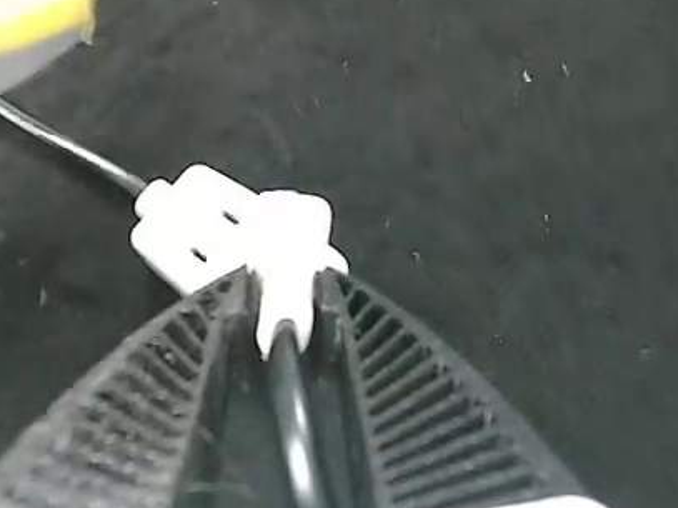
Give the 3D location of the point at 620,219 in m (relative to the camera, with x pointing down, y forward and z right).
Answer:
(-0.010, 0.207, 0.077)

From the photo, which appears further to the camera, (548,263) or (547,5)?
(547,5)

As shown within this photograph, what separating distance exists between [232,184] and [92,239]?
0.043 meters

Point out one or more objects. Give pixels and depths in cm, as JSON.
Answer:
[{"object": "white two-prong plug", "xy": [292, 239], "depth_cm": 14.3}, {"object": "white outlet socket", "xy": [195, 220], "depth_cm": 17.8}]

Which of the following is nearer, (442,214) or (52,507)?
(52,507)

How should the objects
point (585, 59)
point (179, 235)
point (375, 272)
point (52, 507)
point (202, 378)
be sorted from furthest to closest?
point (585, 59) > point (375, 272) > point (179, 235) > point (202, 378) > point (52, 507)

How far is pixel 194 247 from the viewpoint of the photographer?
0.177 metres

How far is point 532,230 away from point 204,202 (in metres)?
0.088

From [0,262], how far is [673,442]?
0.174 m

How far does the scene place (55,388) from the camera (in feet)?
0.615

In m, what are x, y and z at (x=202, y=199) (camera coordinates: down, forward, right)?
(-0.013, 0.182, -0.033)

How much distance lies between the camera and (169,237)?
0.179 metres

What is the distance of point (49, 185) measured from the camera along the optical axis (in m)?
0.202

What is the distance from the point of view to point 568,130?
21.3cm

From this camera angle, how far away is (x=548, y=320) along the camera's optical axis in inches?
7.80

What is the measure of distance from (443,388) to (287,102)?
12.9cm

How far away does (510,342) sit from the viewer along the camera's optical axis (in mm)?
196

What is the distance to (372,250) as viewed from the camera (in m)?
0.201
